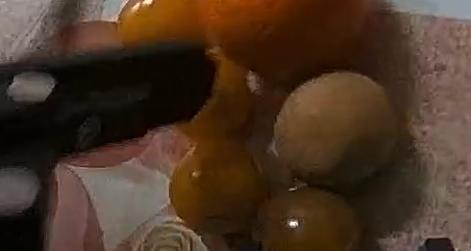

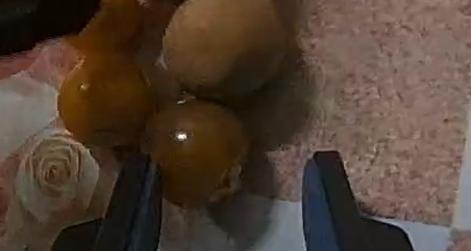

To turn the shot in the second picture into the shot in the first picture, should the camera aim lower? no
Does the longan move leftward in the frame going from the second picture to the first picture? no
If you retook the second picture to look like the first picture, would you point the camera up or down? up
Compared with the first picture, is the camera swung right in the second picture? yes
